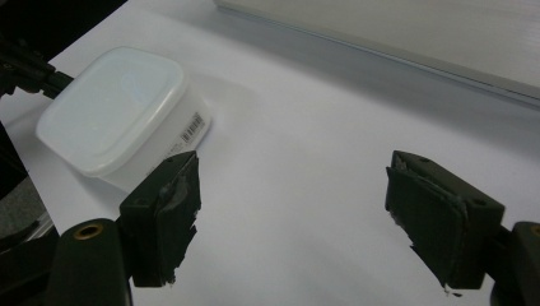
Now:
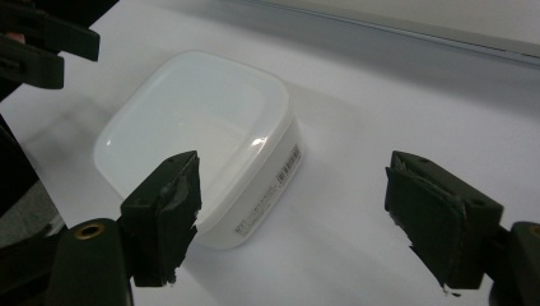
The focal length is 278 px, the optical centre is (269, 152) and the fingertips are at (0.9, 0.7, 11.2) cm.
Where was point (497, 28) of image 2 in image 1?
[486, 64]
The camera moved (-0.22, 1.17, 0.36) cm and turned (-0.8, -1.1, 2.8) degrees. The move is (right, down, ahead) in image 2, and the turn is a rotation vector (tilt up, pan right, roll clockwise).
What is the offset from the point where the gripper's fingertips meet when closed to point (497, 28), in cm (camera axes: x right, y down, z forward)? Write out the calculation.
In image 1: (486, 64)
Lens distortion: small
With the camera's turn undone = (486, 64) rotated by (0.8, 1.1, -2.8) degrees = (491, 47)
Shift in y = 47 - 28 = 19 px
Pixels from centre = 47 - 152 = -105 px
Depth = (focal length * move down - pixels from centre * move ahead) / shift = (278 * 1.17 - (-105) * 0.36) / 19 = (325.26 - (-37.8)) / 19 = 363.06 / 19 = 19.1 cm
Right of the camera: about 15.8 cm
Down from the camera: about -8.6 cm
Offset = (right, down, depth) - fingertips = (15.8, -8.6, 19.1) - (0.9, 0.7, 11.2) = (14.9, -9.3, 7.9) cm
Would closing now pinch that exact spot? no
